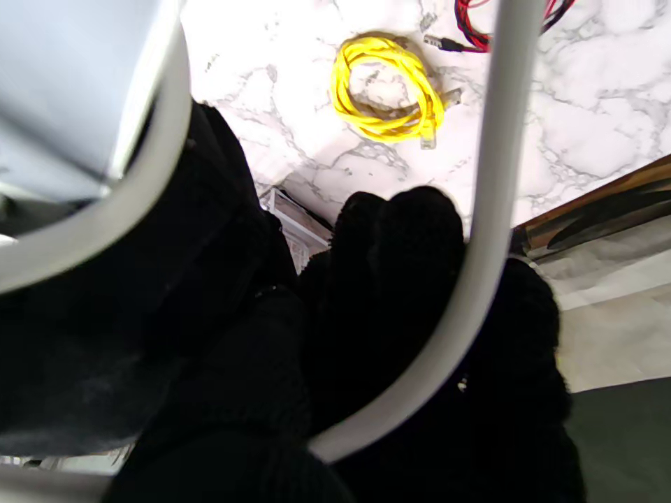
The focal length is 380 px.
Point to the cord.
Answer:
(483, 210)

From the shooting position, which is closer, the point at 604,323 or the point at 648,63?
the point at 648,63

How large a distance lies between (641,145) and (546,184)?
0.089 metres

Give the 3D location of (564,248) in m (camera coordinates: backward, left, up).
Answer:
(-0.740, -0.439, 0.005)

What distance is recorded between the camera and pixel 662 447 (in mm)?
491

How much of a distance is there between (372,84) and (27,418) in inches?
12.44

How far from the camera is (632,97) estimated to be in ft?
1.118

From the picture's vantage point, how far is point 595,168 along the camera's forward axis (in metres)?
0.406

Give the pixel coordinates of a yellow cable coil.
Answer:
[387, 89]

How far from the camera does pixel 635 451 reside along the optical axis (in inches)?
20.00

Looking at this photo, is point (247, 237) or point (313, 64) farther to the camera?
point (313, 64)

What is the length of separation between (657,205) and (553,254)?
0.177 metres

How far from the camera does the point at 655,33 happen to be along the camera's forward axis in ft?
0.972

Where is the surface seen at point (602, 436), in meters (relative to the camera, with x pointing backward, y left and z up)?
(-0.542, -0.385, -0.266)

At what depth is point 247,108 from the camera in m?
0.334

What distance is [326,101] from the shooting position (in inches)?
13.11

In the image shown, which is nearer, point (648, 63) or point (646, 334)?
point (648, 63)

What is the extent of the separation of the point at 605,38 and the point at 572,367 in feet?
1.662

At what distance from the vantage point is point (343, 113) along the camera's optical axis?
1.063 ft
